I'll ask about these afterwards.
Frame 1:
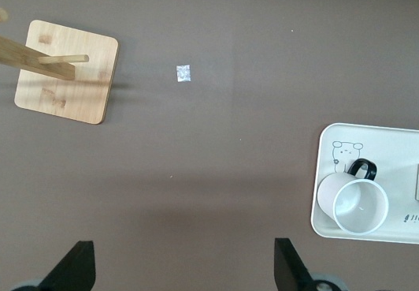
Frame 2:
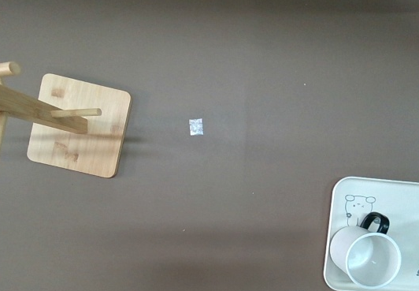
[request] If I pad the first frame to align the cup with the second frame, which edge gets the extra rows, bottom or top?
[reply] top
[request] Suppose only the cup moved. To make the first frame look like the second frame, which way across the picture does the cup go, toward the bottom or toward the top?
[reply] toward the bottom
